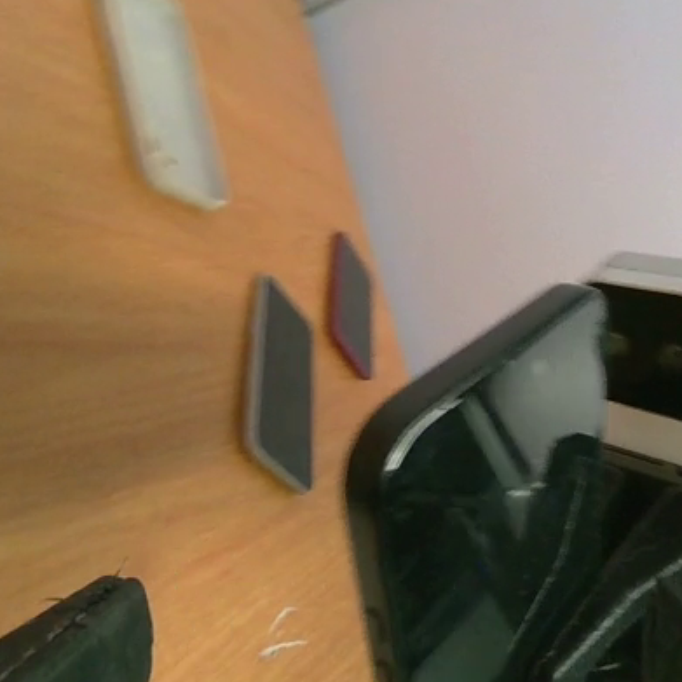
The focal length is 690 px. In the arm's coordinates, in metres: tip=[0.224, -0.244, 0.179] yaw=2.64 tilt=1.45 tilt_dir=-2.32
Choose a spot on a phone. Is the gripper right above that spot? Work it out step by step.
Phone: at (485, 538)
Spot straight below the gripper: (384, 619)
Offset right in the image ≈ 0.016 m
Offset up in the image ≈ 0.021 m
Image right, in the arm's axes = (cos(yaw), sin(yaw)) = (cos(2.64), sin(2.64)) = (-0.877, 0.481)
Image up, in the arm's axes = (-sin(yaw), cos(yaw)) = (-0.481, -0.877)
Move = offset right * image right + offset up * image up = 0.016 * (-0.877, 0.481) + 0.021 * (-0.481, -0.877) = (-0.024, -0.011) m
Target = tip + move = (0.224, -0.244) + (-0.024, -0.011) = (0.200, -0.255) m
Distance to move = sqrt((-0.024)^2 + (-0.011)^2) = 0.026 m
Lined up (within 0.02 m)? 0.026 >= 0.02, so no
